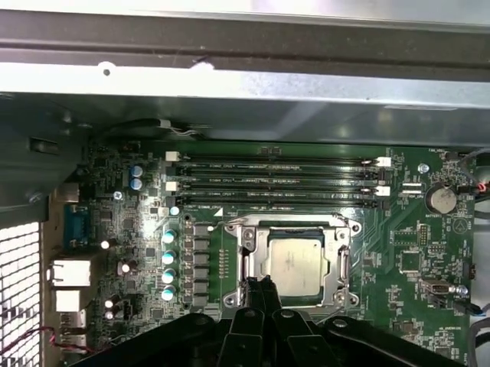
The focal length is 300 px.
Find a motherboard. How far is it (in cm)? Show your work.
Location: (360, 229)
Edges: (68, 239), (471, 255)
Size in the image = sqrt((471 - 68)^2 + (255 - 239)^2) = 403 px
Actual size ≈ 30.1 cm
Depth = focal length * actual size / size in the image = 300 * 30.1 / 403 = 22.4 cm
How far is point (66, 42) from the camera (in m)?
0.070
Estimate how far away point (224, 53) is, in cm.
7.2
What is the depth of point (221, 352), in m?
0.084
